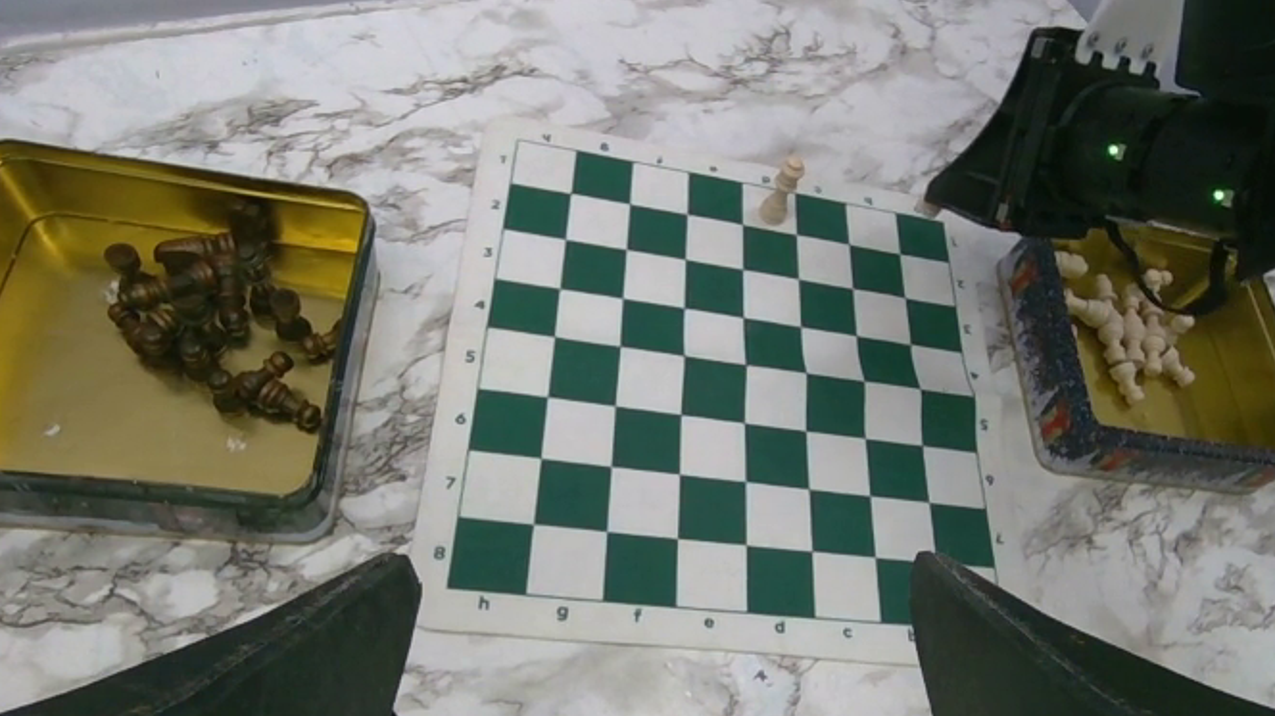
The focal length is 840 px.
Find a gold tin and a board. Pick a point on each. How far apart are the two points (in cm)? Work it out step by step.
Gold tin: at (39, 436), depth ≈ 37.6 cm
Board: at (713, 448), depth ≈ 46.2 cm
Difference in the image plane ≈ 30.9 cm
Depth difference = 46.2 - 37.6 = 8.6 cm
Distance = sqrt(difference in the image plane^2 + depth difference^2) = sqrt(30.9^2 + 8.6^2) = 32.1 cm
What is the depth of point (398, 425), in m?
0.425
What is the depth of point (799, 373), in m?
0.499
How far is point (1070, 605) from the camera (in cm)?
47.8
